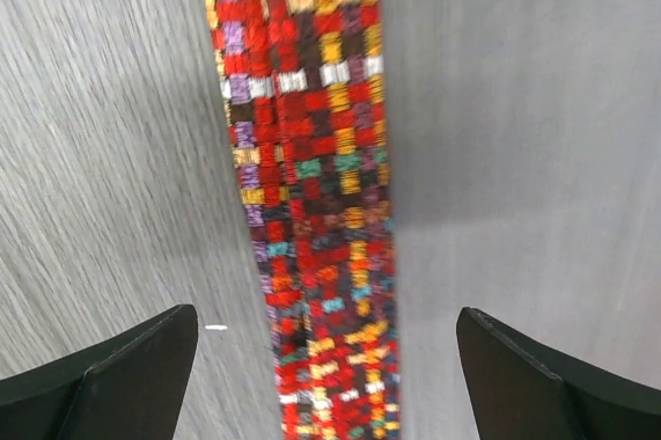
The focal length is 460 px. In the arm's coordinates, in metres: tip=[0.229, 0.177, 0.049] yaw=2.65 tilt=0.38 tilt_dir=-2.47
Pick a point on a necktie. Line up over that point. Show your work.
Necktie: at (299, 49)
Where the gripper would land: (314, 273)
Error right in the image ≈ -0.003 m
Error up in the image ≈ 0.078 m
Image right, in the arm's axes = (cos(yaw), sin(yaw)) = (cos(2.65), sin(2.65)) = (-0.882, 0.472)
Image up, in the arm's axes = (-sin(yaw), cos(yaw)) = (-0.472, -0.882)
Move = error right * image right + error up * image up = -0.003 * (-0.882, 0.472) + 0.078 * (-0.472, -0.882) = (-0.034, -0.070) m
Goal = tip + move = (0.229, 0.177) + (-0.034, -0.070) = (0.195, 0.107) m
Length of the move = sqrt((-0.034)^2 + (-0.070)^2) = 0.078 m
Already lined up (within 0.02 m)? 0.078 >= 0.02, so no
